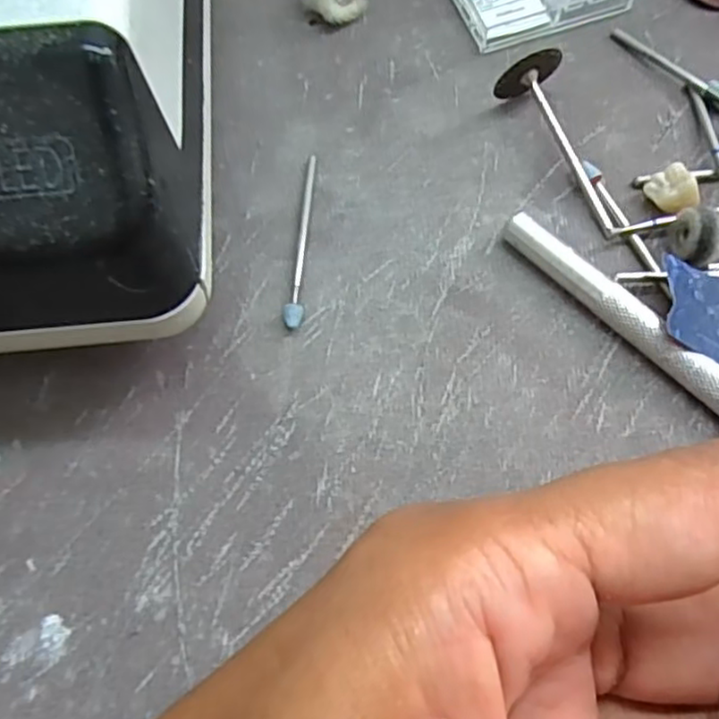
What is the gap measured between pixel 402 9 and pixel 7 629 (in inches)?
6.96

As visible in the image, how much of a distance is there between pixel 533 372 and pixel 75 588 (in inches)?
4.07

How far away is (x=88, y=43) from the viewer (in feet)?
0.311

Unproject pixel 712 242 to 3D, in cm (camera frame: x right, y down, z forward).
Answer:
(7.7, -2.5, 14.7)

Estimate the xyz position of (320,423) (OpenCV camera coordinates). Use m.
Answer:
(-0.008, 0.014, 0.143)

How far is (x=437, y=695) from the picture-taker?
7.7cm

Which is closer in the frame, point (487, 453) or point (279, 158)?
point (487, 453)

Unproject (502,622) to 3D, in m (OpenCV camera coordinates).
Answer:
(0.017, 0.031, 0.080)

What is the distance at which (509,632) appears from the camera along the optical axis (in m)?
0.080

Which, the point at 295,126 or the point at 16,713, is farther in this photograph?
the point at 295,126

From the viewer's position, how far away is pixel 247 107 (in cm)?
17.3

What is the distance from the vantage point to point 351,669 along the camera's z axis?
7.5 cm

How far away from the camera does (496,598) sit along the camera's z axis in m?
0.080

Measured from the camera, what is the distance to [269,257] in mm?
158

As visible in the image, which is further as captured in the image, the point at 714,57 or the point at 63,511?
the point at 714,57

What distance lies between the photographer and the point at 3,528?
0.136 meters

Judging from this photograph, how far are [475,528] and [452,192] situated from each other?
0.100 m

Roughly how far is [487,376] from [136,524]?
79 millimetres

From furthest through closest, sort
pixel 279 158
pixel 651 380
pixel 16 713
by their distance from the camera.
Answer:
1. pixel 279 158
2. pixel 651 380
3. pixel 16 713

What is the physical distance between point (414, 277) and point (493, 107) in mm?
53

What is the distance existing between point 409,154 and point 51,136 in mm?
93

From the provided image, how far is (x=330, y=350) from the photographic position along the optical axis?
0.149 m

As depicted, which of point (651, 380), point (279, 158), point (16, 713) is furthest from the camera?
point (279, 158)
